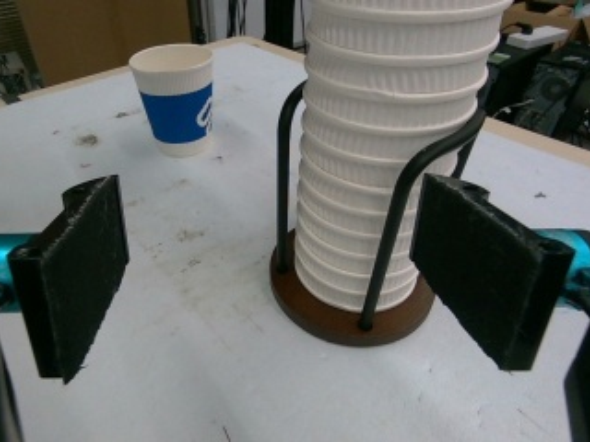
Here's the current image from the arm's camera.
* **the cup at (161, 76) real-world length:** 0.111m
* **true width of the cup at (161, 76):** 0.064m
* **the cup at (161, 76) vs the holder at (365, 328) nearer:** The holder
